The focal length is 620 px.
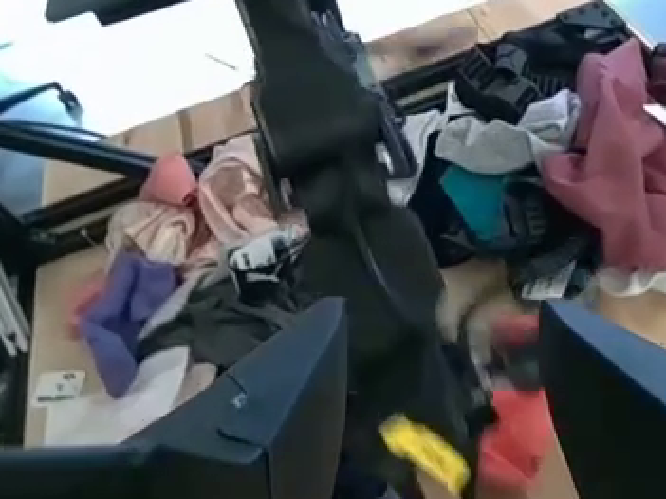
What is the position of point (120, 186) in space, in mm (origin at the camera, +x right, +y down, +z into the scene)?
(-246, -75, 744)

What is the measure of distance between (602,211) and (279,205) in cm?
26.7

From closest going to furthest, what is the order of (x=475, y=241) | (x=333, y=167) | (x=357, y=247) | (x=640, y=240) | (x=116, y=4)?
(x=357, y=247) → (x=333, y=167) → (x=640, y=240) → (x=475, y=241) → (x=116, y=4)

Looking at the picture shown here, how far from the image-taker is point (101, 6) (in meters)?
0.969

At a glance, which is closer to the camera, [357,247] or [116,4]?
[357,247]

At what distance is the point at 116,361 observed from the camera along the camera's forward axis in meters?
0.554

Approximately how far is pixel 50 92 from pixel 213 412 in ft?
8.812

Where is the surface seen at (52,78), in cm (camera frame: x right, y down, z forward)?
(-112.7, -69.5, 257.0)

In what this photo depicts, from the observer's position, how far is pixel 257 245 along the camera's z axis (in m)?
0.540

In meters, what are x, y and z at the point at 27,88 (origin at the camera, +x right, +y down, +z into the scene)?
(-1.205, -0.645, 2.536)

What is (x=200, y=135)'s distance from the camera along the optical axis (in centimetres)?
79.5

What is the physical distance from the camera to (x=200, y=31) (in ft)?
8.287

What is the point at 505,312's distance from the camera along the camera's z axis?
0.543m

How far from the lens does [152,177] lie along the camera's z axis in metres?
0.672

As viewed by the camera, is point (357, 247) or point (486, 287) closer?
point (357, 247)

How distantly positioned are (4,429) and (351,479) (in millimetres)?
353

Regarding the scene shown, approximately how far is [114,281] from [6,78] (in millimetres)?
2453

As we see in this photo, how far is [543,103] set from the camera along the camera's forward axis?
544mm

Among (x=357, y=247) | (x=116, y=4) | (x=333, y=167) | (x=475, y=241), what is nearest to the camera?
(x=357, y=247)

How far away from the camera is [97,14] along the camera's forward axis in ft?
3.228

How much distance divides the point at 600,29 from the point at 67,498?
2.563 ft

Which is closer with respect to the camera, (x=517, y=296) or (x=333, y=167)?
(x=333, y=167)

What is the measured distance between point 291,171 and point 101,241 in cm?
45.0
